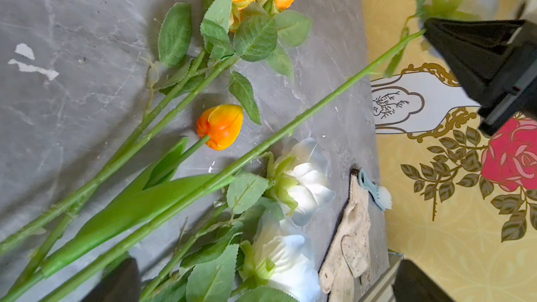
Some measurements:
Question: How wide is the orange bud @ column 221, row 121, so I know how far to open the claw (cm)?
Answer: 3.7 cm

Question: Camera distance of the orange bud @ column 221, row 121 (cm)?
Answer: 24.4 cm

